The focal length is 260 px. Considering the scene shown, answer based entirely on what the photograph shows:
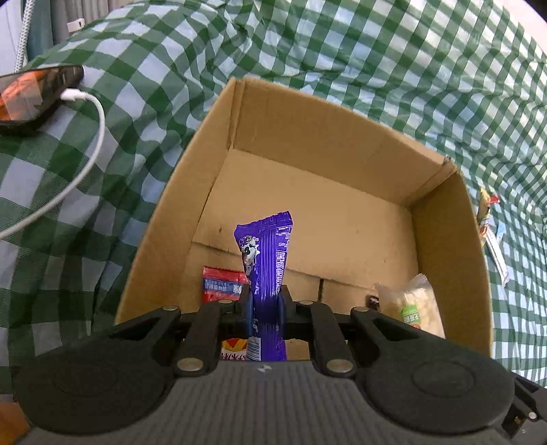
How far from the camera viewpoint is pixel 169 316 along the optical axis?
0.083 meters

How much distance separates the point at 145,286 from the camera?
0.442ft

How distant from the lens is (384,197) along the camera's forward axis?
0.313 m

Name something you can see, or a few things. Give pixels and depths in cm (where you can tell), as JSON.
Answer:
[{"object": "white charging cable", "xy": [101, 131]}, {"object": "open cardboard box", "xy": [444, 246], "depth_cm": 24.0}, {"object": "phone", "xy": [31, 96]}, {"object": "purple snack packet", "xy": [268, 260], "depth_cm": 14.3}, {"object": "red packet", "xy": [222, 284], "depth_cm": 21.6}]

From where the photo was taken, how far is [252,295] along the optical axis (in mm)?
134

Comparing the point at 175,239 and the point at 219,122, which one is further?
the point at 219,122

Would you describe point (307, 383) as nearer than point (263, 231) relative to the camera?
Yes

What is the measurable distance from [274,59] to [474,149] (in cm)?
51.3

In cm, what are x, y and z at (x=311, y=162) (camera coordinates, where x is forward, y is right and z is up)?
(29.3, 5.4, 7.9)

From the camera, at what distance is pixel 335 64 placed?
0.422m

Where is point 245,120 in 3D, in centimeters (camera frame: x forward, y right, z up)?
(25.8, -2.2, 11.7)

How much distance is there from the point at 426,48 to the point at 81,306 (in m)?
0.675

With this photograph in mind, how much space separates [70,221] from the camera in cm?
15.2

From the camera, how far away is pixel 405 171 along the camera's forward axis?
265mm

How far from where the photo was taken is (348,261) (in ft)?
0.865

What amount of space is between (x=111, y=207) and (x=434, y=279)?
1.165 ft

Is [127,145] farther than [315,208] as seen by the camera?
No

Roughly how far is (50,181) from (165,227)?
99mm
